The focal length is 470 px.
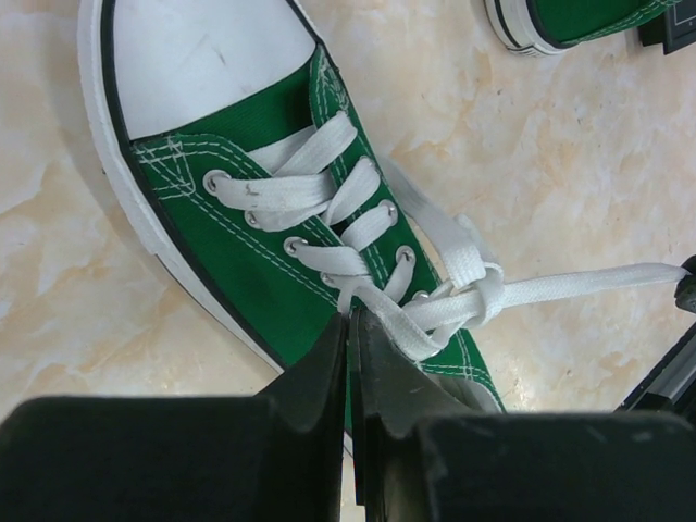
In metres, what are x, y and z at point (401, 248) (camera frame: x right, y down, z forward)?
(0.019, -0.004, 0.167)

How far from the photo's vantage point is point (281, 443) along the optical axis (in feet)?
0.109

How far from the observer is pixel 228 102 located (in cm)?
14.6

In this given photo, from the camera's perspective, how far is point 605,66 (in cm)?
30.2

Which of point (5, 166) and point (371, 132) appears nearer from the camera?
point (5, 166)

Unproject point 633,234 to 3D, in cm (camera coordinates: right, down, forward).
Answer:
(21.1, -2.0, 34.3)

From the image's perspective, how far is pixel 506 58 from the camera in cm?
25.9

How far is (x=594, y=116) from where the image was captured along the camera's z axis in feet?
0.993

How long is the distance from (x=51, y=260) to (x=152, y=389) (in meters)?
0.062

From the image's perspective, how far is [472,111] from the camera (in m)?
0.251

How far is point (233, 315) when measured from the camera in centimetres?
17.3

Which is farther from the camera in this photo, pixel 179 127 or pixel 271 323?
pixel 271 323

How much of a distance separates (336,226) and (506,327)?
167 millimetres

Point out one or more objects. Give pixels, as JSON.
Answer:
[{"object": "white lace", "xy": [582, 285]}]

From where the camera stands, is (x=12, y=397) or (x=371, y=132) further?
(x=371, y=132)

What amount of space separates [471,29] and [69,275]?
221 mm

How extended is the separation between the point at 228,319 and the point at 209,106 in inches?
3.02

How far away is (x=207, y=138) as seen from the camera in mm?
146
